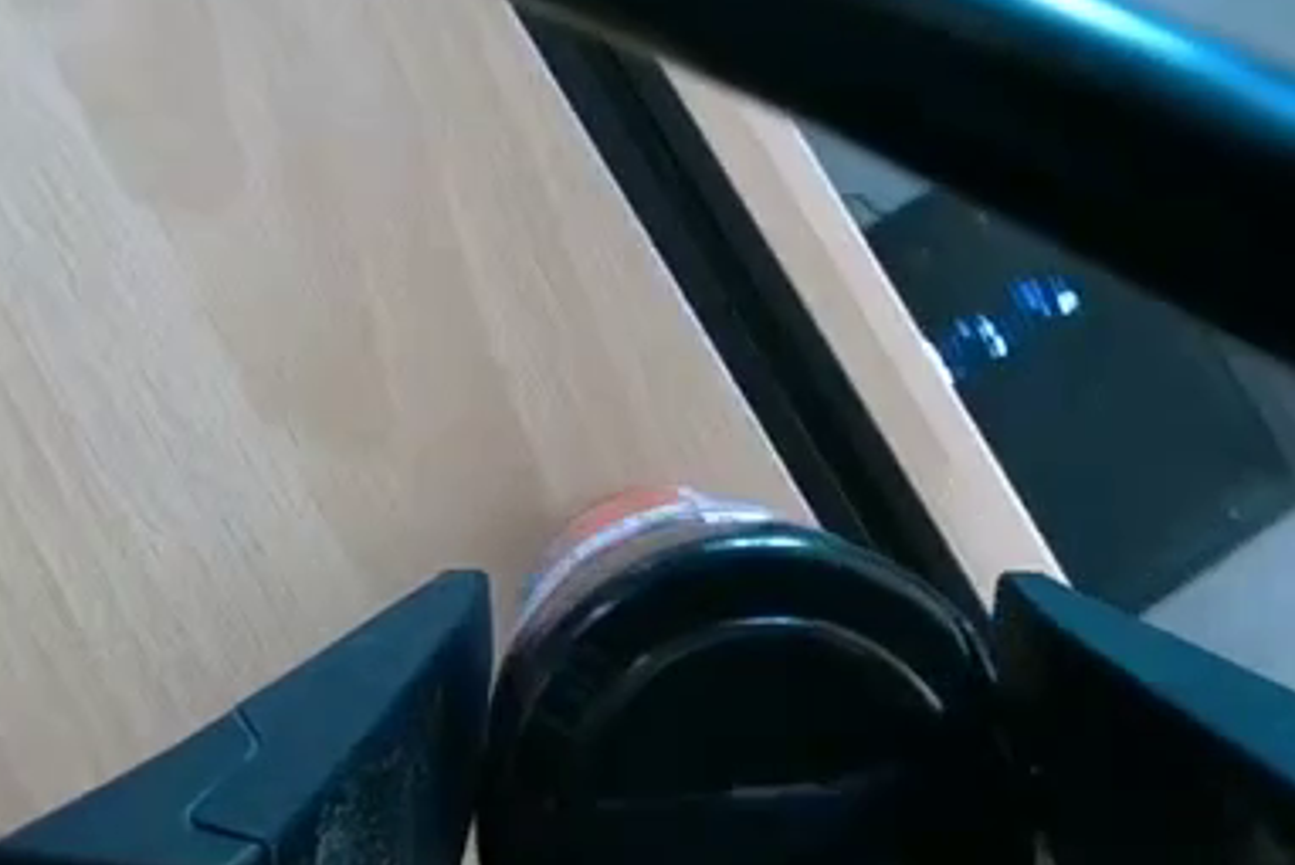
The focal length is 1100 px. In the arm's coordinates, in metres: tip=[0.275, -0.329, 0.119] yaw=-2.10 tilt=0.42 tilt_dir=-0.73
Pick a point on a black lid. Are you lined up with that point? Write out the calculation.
Black lid: at (754, 819)
Spot straight below the gripper: (751, 614)
Error right in the image ≈ -0.004 m
Error up in the image ≈ -0.014 m
Image right, in the arm's axes = (cos(yaw), sin(yaw)) = (cos(-2.10), sin(-2.10)) = (-0.505, -0.863)
Image up, in the arm's axes = (-sin(yaw), cos(yaw)) = (0.863, -0.505)
Move = error right · image right + error up · image up = -0.004 · (-0.505, -0.863) + (-0.014) · (0.863, -0.505) = (-0.010, 0.011) m
Goal = tip + move = (0.275, -0.329) + (-0.010, 0.011) = (0.265, -0.318) m
Length of the move = √((-0.010)² + 0.011²) = 0.015 m
Lined up (within 0.02 m)? 0.015 < 0.02, so yes
